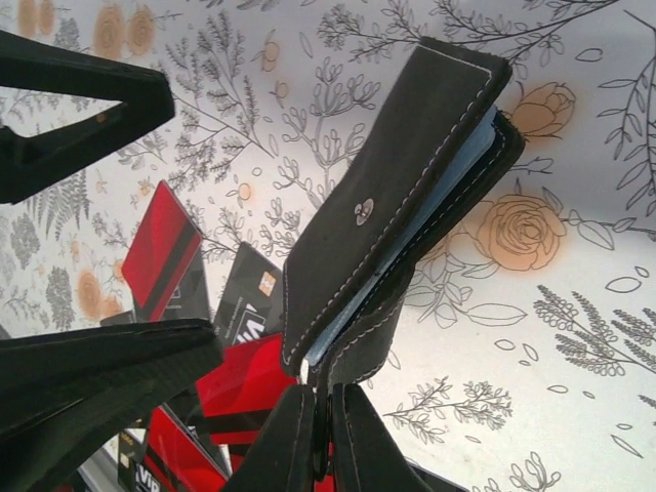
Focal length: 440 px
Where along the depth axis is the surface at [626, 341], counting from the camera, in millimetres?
135 millimetres.

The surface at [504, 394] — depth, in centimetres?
Looks like 16 centimetres.

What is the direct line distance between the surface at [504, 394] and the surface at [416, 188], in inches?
approx 4 inches

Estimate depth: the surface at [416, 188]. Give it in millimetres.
Somewhere near 106 millimetres.

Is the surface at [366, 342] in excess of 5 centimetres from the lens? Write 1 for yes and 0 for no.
1

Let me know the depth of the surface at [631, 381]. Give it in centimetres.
That's 14 centimetres.

